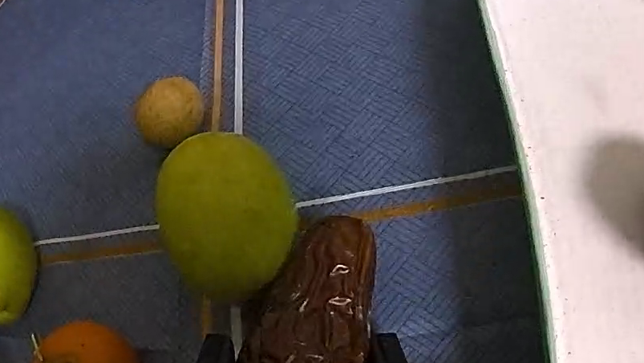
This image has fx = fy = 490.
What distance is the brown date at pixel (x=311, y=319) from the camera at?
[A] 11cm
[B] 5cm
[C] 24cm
A
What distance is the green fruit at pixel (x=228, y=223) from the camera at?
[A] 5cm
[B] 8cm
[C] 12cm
C
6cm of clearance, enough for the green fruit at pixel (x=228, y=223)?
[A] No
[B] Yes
B
